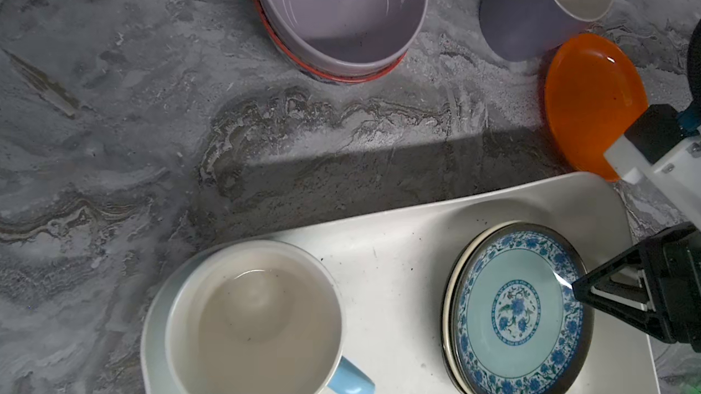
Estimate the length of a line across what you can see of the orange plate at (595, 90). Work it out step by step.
Real size: about 14.4 cm
Opposite edges: (568, 161), (615, 44)
Size in pixels = sqrt((615 - 568)^2 + (161 - 44)^2) = 126 px
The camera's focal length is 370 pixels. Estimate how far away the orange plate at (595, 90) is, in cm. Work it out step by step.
Depth = focal length * real size / size in pixels = 370 * 14.4 / 126 = 42.3 cm
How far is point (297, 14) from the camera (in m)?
0.289
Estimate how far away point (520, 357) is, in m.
0.327
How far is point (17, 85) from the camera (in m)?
0.237
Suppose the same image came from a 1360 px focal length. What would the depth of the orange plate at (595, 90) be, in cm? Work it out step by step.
Depth = focal length * real size / size in pixels = 1360 * 14.4 / 126 = 155.4 cm
